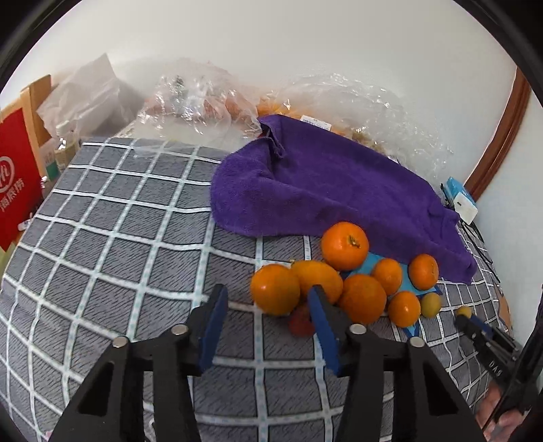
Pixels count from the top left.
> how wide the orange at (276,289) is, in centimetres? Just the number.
3.2
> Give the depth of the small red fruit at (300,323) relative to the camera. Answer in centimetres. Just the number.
12.3
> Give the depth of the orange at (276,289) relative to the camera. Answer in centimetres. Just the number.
12.2
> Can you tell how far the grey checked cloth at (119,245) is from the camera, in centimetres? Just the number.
13.5
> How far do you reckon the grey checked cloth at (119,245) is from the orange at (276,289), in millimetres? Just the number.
126
